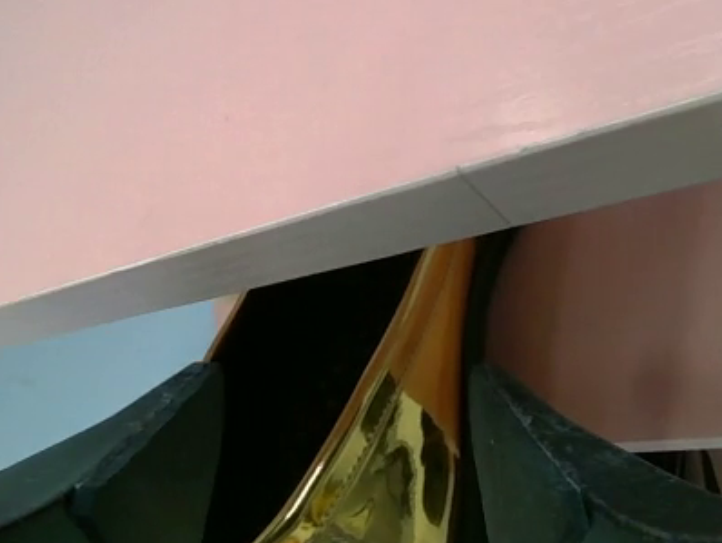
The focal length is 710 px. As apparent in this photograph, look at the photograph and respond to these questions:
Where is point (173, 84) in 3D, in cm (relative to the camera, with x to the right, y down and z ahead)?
(-3.0, -2.9, 11.3)

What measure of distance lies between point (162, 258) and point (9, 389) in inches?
15.91

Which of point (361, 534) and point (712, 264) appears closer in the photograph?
point (361, 534)

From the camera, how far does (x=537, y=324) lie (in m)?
0.25

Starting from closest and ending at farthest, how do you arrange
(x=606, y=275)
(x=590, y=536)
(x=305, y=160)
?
(x=590, y=536), (x=305, y=160), (x=606, y=275)

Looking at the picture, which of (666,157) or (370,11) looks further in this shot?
(370,11)

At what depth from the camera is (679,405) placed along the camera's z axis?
21.3 centimetres

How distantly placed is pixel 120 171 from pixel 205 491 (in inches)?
2.36

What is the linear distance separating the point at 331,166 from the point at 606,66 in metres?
0.03

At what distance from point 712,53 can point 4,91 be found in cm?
14.0

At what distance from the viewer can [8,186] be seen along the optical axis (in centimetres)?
13.7

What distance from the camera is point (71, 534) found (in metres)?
0.07

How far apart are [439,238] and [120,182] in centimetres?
5.4

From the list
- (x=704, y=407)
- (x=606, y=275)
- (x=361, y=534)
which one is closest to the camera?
(x=361, y=534)

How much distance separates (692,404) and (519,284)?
0.239 ft

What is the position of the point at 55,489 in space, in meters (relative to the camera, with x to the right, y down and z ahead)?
(-0.035, 0.025, 0.080)

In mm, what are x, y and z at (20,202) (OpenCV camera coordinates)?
(-63, -13, 132)

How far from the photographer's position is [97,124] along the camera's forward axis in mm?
124

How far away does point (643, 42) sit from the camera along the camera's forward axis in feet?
0.22

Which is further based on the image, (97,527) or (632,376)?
(632,376)

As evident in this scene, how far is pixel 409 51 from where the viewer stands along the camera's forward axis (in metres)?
0.09

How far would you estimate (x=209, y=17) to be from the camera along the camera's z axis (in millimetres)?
114

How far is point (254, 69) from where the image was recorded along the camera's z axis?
0.335 feet
